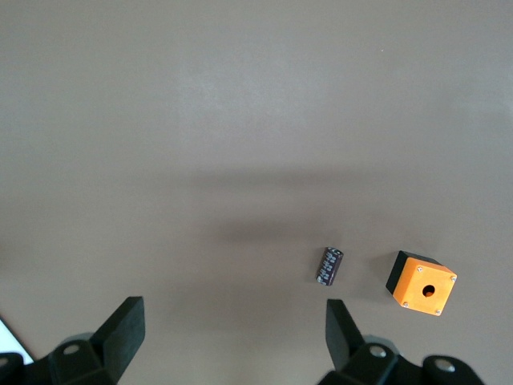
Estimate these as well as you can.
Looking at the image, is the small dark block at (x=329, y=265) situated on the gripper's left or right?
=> Right
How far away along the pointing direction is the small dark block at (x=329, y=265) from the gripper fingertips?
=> 14.2 inches
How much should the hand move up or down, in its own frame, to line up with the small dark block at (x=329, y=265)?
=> Down: 4.2 inches
